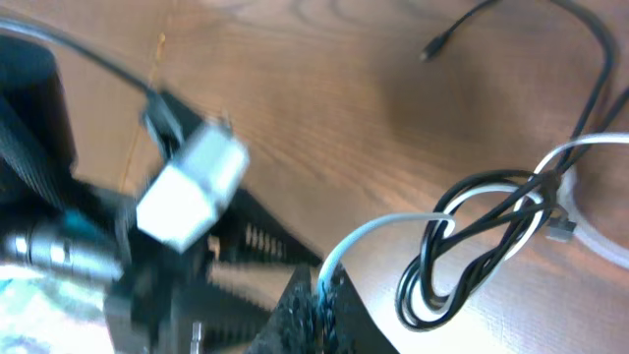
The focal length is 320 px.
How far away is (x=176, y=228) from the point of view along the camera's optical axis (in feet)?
0.45

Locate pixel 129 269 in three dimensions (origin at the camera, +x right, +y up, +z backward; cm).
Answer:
(-9.1, -4.7, -15.7)

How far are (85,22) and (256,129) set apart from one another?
56.3 cm

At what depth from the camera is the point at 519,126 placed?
28.4cm

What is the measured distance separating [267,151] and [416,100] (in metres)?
0.24

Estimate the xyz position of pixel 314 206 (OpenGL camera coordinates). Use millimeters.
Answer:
(3, -41, -428)

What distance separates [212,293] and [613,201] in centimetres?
28.9

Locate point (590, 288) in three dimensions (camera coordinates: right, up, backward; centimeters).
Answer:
(21.0, -8.5, -23.8)

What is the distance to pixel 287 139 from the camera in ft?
1.58

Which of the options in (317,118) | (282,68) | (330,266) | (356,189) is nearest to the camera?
(330,266)

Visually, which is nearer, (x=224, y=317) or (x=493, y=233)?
(x=224, y=317)

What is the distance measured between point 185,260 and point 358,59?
0.34 meters

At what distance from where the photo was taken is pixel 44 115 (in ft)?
0.47

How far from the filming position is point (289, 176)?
0.47 metres

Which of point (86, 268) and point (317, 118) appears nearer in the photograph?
point (86, 268)

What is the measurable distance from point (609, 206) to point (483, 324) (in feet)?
0.45

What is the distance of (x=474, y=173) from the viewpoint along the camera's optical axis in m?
0.30

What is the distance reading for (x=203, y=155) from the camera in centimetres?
13.1

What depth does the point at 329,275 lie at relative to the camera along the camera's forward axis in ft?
0.27

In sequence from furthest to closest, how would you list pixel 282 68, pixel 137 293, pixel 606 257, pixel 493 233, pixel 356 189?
1. pixel 282 68
2. pixel 356 189
3. pixel 493 233
4. pixel 606 257
5. pixel 137 293

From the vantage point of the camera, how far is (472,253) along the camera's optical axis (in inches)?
11.60

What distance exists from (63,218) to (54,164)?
0.03m
